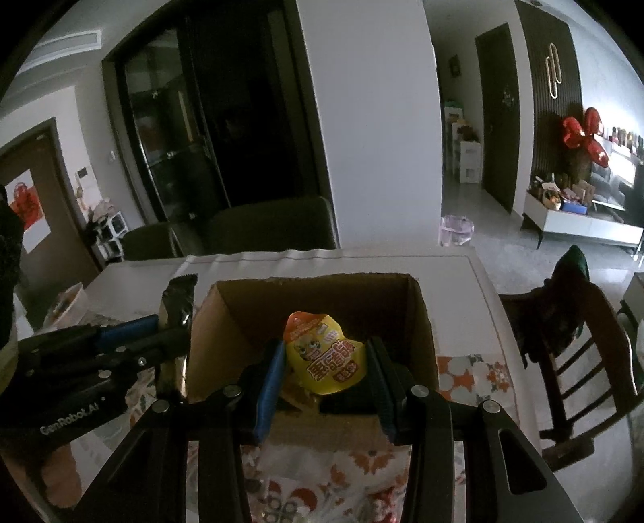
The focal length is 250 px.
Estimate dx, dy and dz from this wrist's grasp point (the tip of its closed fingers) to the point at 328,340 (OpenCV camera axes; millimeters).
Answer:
(0, -6, -12)

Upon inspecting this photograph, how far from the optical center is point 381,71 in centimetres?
82.7

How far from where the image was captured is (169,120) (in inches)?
47.48

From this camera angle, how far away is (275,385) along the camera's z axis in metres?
0.092

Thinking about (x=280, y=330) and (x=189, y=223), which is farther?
(x=189, y=223)

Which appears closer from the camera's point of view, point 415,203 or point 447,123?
point 415,203

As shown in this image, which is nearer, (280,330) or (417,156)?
(280,330)

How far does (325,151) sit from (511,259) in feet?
5.148

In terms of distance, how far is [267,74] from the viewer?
105.5 cm

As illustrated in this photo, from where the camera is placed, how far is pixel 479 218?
2.064 m

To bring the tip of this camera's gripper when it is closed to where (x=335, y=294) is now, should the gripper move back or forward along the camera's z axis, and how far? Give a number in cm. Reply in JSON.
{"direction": "forward", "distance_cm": 14.0}

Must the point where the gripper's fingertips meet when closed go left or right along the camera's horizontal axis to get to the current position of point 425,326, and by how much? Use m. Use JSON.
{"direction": "right", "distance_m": 0.083}

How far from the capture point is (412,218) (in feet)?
4.244

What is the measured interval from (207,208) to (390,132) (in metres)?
1.320

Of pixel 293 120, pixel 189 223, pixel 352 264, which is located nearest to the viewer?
pixel 352 264

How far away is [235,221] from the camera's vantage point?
0.652m

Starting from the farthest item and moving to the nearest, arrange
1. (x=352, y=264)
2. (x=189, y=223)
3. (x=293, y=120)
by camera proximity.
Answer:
(x=189, y=223) → (x=293, y=120) → (x=352, y=264)

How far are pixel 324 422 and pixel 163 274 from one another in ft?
2.347

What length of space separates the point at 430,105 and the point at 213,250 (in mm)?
1129

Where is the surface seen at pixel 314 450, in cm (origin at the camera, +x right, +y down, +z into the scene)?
(-1.3, 20.9, 24.7)

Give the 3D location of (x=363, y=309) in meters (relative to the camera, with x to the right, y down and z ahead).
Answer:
(0.043, 0.037, 0.278)

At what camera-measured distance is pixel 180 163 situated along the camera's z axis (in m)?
1.407

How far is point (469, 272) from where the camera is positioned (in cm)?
44.4

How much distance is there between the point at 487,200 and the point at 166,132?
322.1 centimetres

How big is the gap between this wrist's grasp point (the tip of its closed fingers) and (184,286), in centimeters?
10.8

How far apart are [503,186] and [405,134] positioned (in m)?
1.979

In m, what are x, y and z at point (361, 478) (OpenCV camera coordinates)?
(0.040, 0.227, 0.211)
